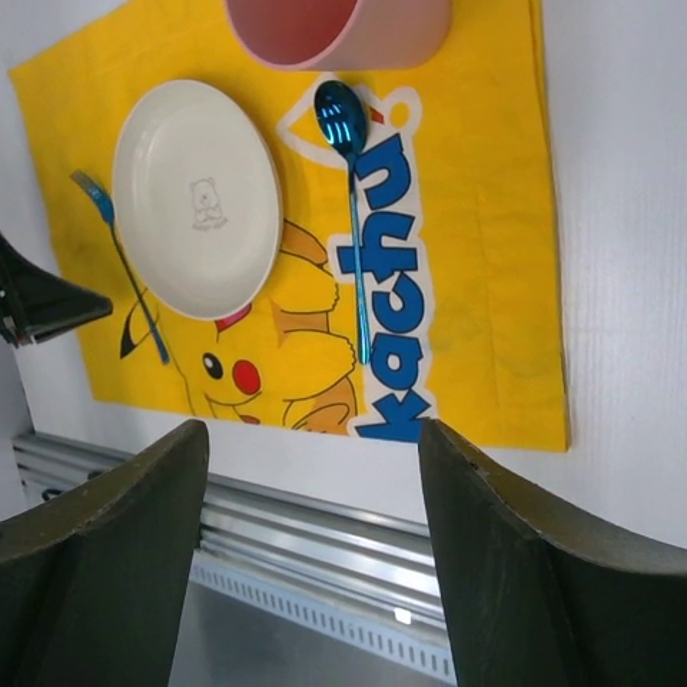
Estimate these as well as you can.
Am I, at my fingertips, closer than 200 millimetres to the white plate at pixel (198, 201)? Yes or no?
No
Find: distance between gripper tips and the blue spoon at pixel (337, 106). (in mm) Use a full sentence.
The distance separating the blue spoon at pixel (337, 106) from the fingertips is 296 millimetres.
